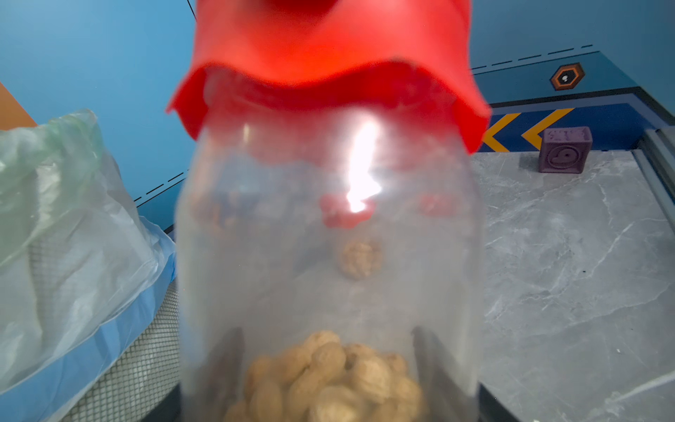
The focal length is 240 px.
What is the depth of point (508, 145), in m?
0.566
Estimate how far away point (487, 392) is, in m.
0.063
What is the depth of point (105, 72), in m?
0.403
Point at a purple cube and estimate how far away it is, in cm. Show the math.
Position in the image: (566, 142)
Opposite edges: (565, 128), (565, 172)
Size in pixels = 172 - 128 = 44 px
Real size ≈ 7.2 cm
Distance = focal length × real size / size in pixels = 240 × 7.2 / 44 = 39.3 cm
